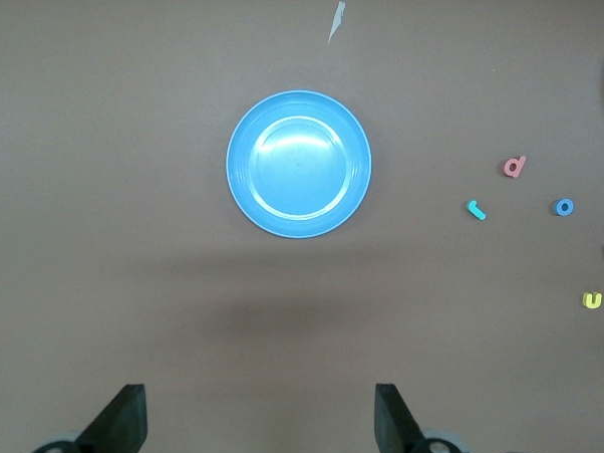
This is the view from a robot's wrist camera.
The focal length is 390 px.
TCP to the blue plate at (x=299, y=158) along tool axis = 0.39 m.
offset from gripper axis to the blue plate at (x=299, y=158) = Right: 0.03 m, then up: 0.15 m.
